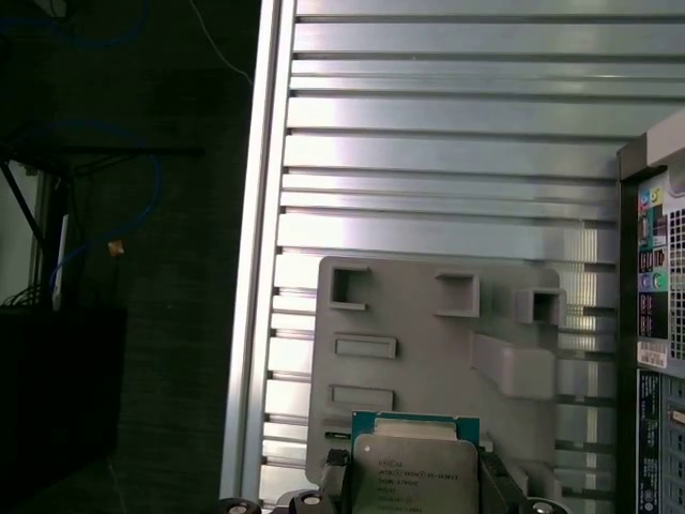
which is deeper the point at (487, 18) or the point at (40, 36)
point at (40, 36)
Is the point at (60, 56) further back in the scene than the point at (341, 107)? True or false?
True
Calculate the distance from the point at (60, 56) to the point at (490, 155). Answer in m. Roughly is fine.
1.44
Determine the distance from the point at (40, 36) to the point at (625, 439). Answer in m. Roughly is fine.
1.72
